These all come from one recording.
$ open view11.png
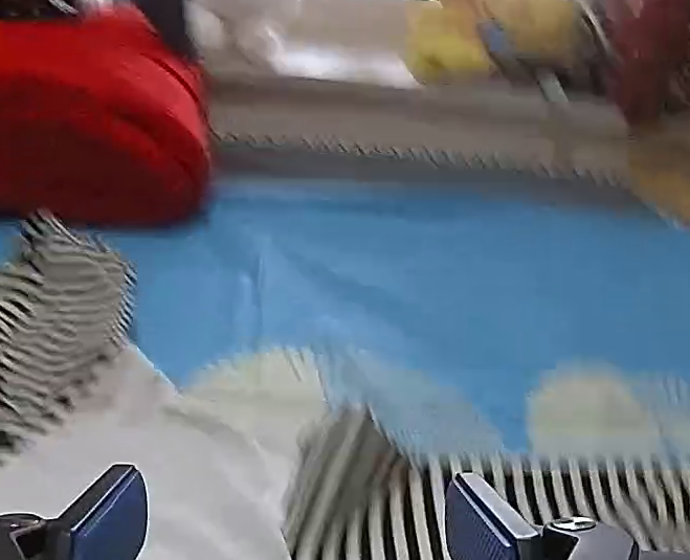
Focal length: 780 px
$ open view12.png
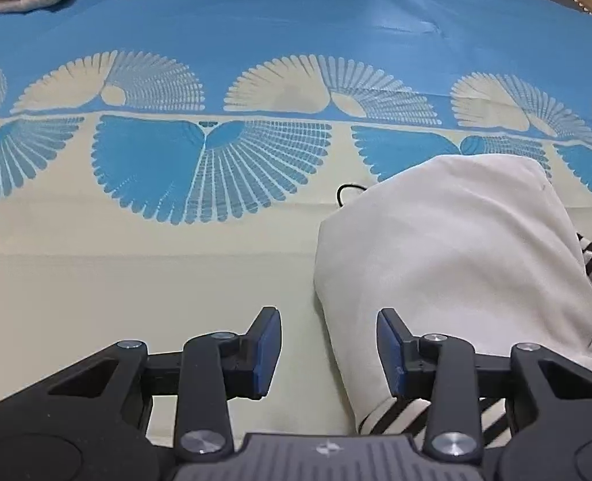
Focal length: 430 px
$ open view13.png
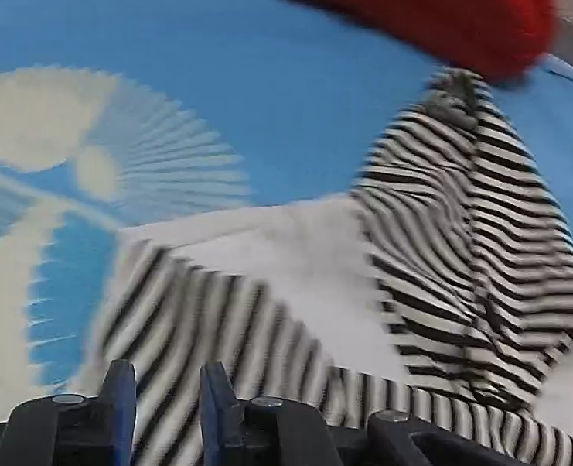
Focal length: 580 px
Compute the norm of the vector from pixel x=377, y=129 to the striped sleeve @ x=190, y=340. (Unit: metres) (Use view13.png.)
0.325
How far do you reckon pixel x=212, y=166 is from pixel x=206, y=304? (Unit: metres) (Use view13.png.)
0.141
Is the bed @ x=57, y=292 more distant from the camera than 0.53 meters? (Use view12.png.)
No.
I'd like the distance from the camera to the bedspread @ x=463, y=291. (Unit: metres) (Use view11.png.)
0.920
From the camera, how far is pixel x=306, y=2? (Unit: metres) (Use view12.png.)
0.732
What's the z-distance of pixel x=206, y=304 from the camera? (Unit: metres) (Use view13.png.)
0.361
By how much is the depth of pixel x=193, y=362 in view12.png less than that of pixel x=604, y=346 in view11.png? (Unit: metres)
0.727
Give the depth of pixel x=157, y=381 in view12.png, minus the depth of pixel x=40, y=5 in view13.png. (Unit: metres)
-0.450
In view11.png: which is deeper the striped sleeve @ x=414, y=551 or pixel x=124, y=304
pixel x=124, y=304
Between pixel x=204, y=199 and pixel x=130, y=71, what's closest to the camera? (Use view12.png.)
pixel x=204, y=199
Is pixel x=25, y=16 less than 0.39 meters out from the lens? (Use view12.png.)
No.
